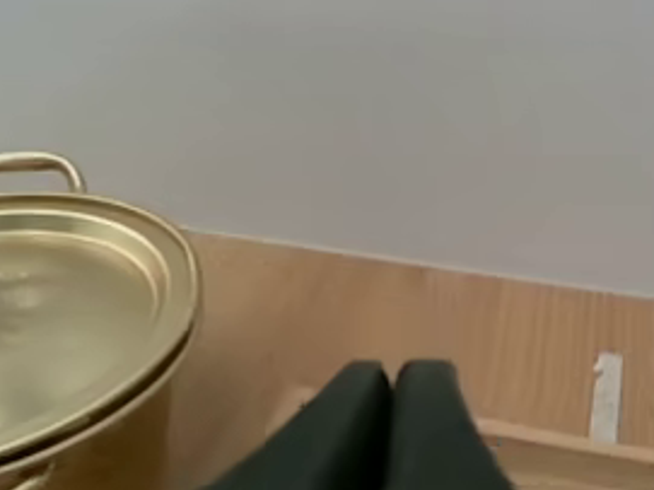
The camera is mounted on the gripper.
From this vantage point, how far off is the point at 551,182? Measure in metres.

~0.481 metres

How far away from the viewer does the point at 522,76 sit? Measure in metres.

~0.457 metres

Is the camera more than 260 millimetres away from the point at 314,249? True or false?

true

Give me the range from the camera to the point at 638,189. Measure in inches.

~18.4 inches

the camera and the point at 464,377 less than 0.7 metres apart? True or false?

true

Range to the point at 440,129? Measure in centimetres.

~48.7 centimetres

